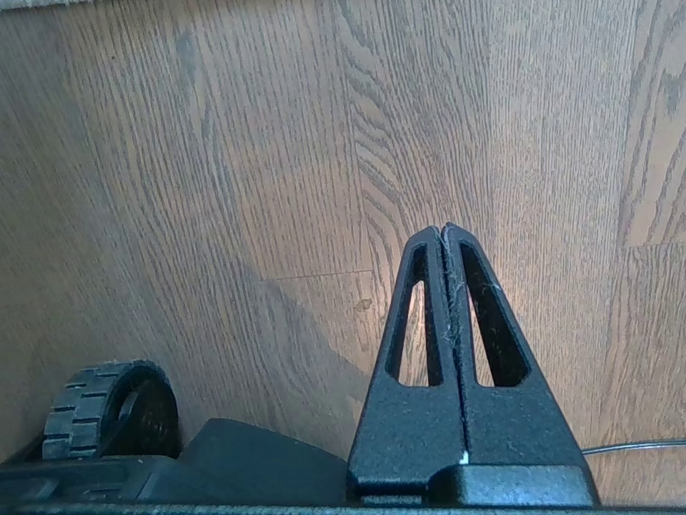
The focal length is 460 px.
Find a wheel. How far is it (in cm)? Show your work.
Pixel: (106, 408)
Opposite edges: (51, 410), (176, 408)
Size in pixels = √((176 − 51)² + (410 − 408)²) = 125 px
True size ≈ 12.0 cm
Distance from the camera = focal length × true size ÷ size in pixels = 460 × 12.0 ÷ 125 = 44.2 cm
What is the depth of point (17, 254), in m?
0.47
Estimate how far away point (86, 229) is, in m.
0.46
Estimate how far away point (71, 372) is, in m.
0.53
